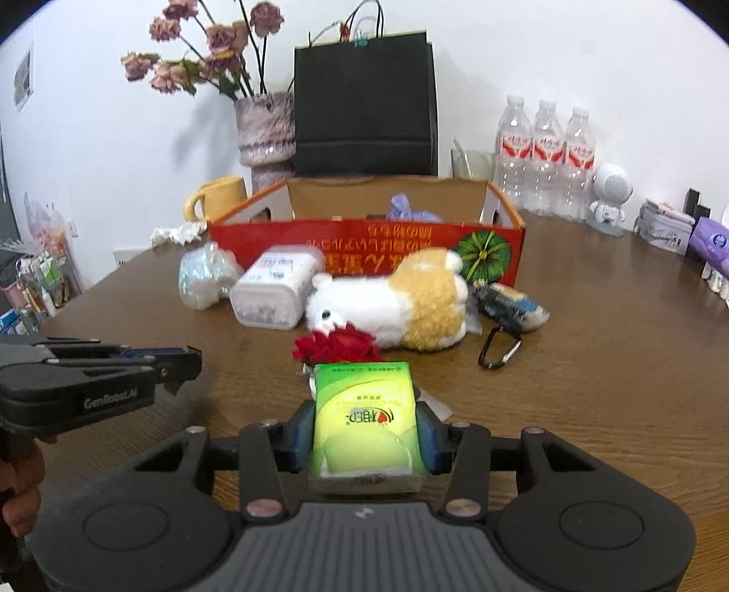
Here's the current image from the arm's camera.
As for the surface at [537, 504] and the surface at [187, 233], the farther away is the surface at [187, 233].
The distance between the camera and the surface at [628, 463] comes out to 15.3 centimetres.
Between the surface at [342, 572] and the surface at [221, 77], the one more in the foreground is the surface at [342, 572].
The camera sees the surface at [206, 410] at a depth of 21.6 centimetres.
